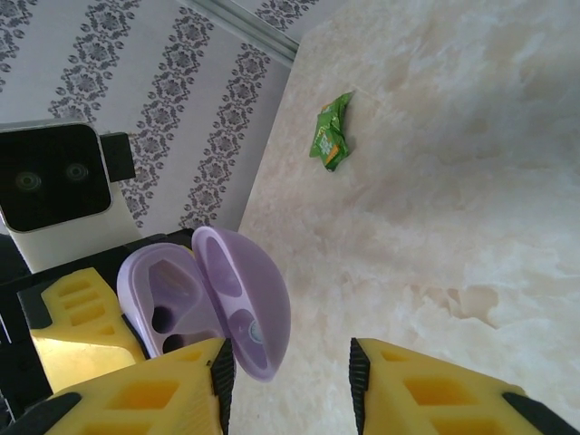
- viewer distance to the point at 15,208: 14.2 centimeters.
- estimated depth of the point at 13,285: 14.0 centimeters.
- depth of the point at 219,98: 73.2 centimeters.
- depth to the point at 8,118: 57.4 centimeters.
